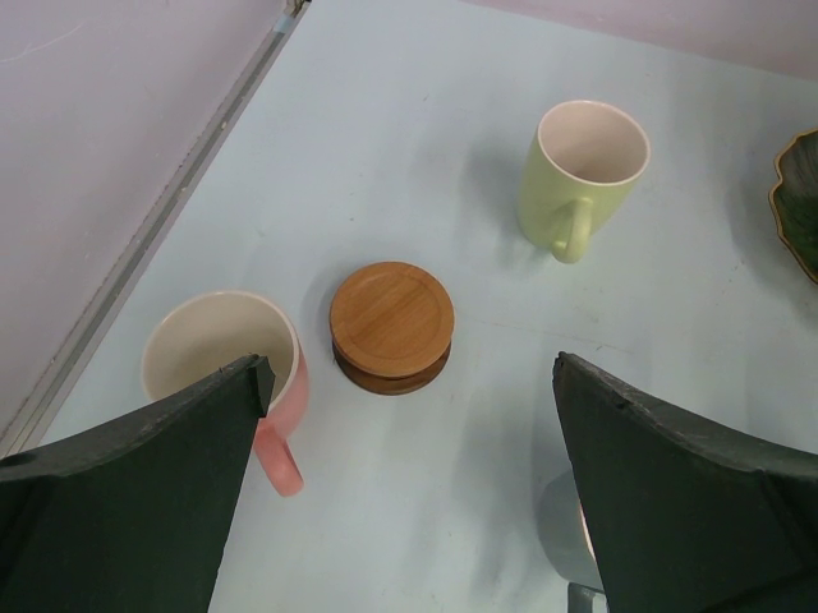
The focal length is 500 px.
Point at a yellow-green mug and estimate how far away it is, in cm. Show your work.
Location: (589, 153)
Endpoints: (529, 239), (616, 108)
Apparent span = sqrt((616 - 529)**2 + (239 - 108)**2) = 157 px
Actual span ~ 11.7 cm
Depth = focal length * actual span / apparent span = 500 * 11.7 / 157 = 37.3 cm
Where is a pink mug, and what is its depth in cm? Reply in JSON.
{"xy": [220, 326], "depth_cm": 30.0}
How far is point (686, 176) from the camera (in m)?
0.48
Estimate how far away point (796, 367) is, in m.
0.39
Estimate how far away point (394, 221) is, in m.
0.44
